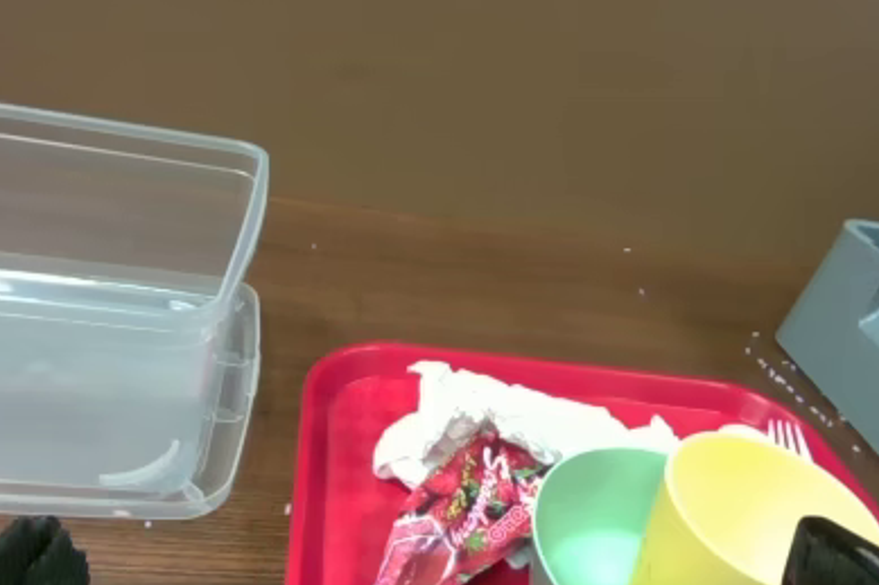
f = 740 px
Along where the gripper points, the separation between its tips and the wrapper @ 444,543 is 15.7 centimeters.
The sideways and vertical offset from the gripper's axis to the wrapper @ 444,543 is 0.4 centimeters to the right and 15.4 centimeters down.
